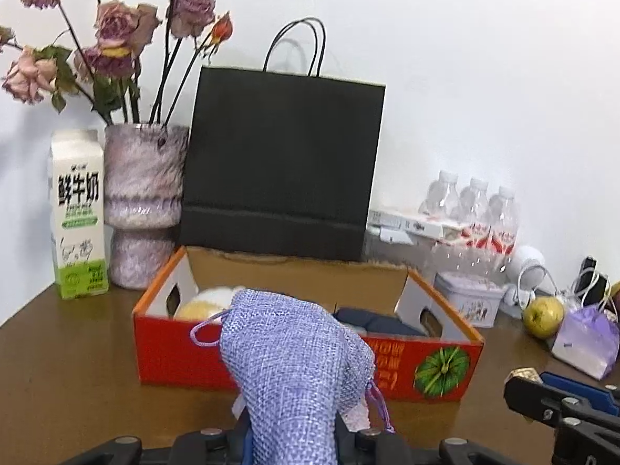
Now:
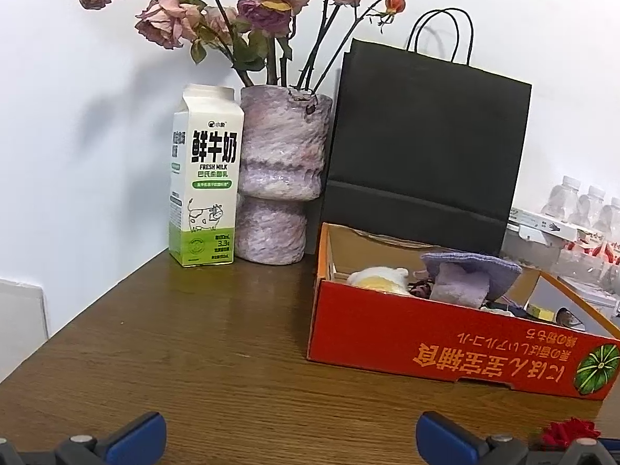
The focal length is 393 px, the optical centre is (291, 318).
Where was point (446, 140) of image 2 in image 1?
[295, 153]
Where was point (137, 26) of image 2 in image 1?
[3, 87]
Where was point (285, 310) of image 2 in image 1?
hidden
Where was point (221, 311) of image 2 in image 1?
[83, 341]
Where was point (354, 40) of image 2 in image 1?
[203, 68]
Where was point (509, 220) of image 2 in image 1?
[371, 224]
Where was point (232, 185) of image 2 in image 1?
[98, 221]
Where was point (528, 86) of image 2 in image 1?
[381, 89]
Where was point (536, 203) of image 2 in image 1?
[414, 200]
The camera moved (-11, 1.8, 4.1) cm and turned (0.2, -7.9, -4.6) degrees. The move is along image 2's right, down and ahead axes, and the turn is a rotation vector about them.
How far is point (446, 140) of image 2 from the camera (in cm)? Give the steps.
In image 1: (295, 153)
Lens distortion: too large to triangulate
Depth ≈ 44.2 cm
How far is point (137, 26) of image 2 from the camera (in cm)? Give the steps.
In image 1: (3, 87)
Lens distortion: too large to triangulate
Depth ≈ 32.0 cm
